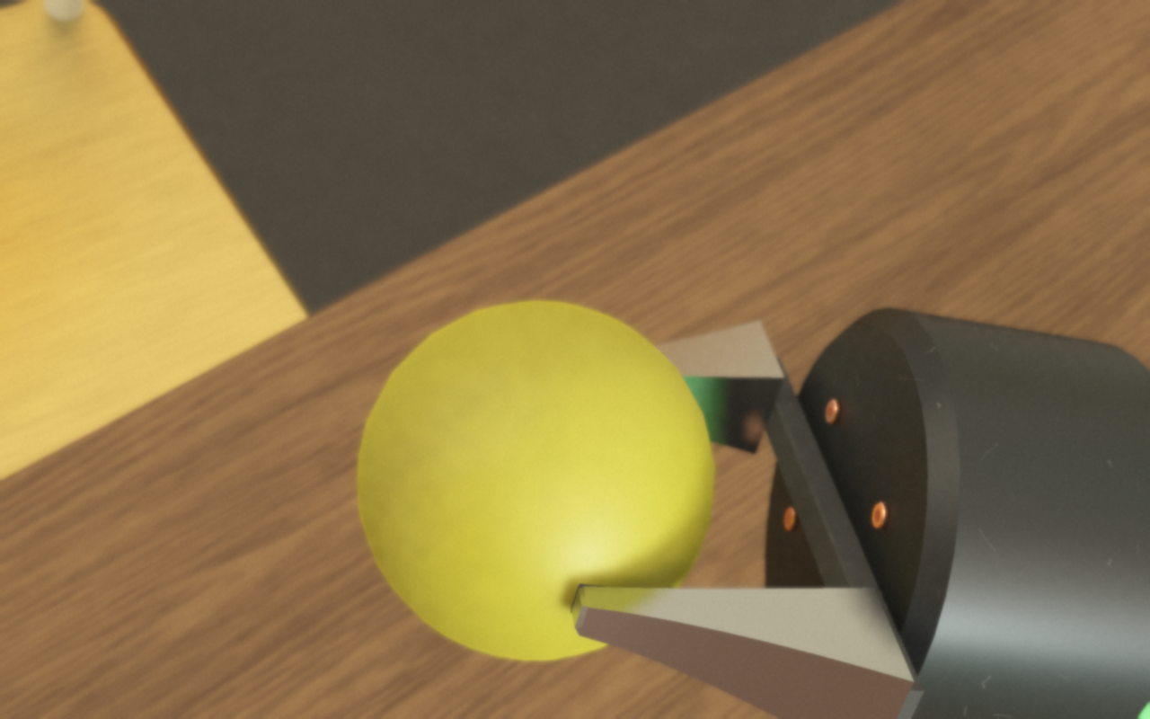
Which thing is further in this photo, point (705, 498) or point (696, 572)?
point (696, 572)

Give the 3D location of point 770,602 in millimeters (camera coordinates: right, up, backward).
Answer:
(33, -42, -278)

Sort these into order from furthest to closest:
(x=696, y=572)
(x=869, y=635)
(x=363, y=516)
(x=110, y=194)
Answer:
(x=110, y=194) > (x=696, y=572) > (x=363, y=516) > (x=869, y=635)

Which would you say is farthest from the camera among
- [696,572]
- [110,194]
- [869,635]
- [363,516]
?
[110,194]

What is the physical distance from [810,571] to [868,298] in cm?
36.5

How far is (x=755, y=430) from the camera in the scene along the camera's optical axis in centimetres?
34.7

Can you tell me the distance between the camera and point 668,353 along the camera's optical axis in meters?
0.345

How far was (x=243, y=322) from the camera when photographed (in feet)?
3.750

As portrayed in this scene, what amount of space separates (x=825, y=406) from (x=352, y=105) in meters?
1.574

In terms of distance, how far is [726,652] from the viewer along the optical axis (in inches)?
10.71

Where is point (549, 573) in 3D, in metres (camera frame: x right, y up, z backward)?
(-0.004, -0.036, -0.274)

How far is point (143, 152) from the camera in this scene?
3.918 feet

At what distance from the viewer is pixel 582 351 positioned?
28.3 centimetres

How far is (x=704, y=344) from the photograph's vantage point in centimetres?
34.9

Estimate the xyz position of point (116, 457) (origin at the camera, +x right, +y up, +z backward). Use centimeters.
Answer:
(-15.8, -3.4, -56.2)

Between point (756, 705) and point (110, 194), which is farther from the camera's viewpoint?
point (110, 194)

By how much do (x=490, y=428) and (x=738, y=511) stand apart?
34.9 cm

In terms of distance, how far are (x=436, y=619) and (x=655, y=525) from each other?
0.143 feet

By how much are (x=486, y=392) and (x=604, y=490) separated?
0.026 metres

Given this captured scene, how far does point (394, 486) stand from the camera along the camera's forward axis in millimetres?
281

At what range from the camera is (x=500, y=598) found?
277mm
